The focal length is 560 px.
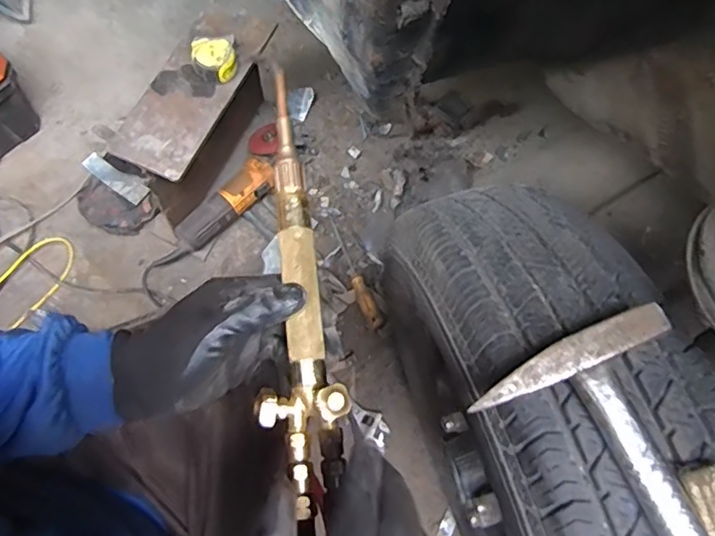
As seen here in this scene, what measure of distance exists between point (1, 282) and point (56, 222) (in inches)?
5.77

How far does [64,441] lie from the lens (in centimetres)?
39.5

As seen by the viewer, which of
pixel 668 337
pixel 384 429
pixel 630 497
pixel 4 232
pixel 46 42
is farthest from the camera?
pixel 46 42

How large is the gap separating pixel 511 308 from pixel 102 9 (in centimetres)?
133.4

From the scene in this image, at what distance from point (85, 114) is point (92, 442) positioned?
896mm

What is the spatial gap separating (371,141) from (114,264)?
1.829 ft

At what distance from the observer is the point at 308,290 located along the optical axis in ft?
1.365

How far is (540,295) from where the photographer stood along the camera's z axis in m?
0.376

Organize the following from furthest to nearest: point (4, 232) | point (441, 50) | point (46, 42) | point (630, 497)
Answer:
point (46, 42)
point (4, 232)
point (441, 50)
point (630, 497)

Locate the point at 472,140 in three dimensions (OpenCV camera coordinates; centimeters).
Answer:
(23.5, -26.0, 115.3)

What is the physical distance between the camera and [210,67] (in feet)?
2.749

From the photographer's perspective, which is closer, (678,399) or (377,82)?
(678,399)

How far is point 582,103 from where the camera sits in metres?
0.695

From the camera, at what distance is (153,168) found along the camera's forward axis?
0.813 metres

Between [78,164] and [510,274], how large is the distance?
3.256 feet

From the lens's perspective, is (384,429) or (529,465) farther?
(384,429)

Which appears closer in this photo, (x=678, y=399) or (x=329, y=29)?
(x=678, y=399)

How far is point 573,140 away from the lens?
110.7 centimetres

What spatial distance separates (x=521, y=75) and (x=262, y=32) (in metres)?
0.553

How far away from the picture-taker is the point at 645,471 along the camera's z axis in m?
0.304

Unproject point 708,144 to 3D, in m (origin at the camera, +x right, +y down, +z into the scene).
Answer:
(0.335, -0.118, 0.548)

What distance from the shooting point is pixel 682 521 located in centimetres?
29.4

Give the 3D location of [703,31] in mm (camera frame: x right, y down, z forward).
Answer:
(314, -215, 521)
